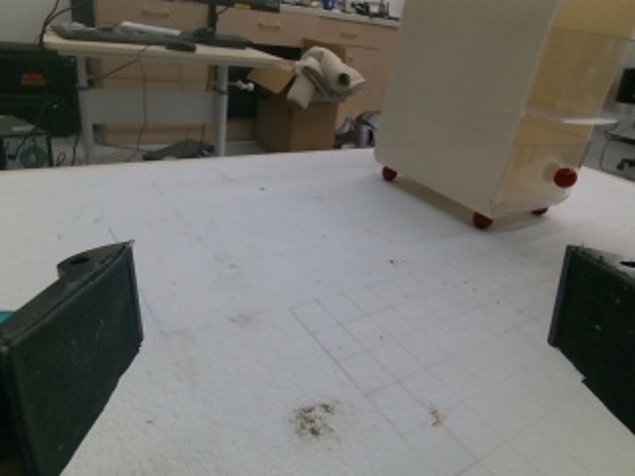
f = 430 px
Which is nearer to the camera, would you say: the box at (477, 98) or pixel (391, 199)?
The box at (477, 98)
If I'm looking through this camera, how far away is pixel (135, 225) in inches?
12.5 in
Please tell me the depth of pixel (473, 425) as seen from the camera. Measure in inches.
7.6 in
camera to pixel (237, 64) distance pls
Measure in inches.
63.6 in
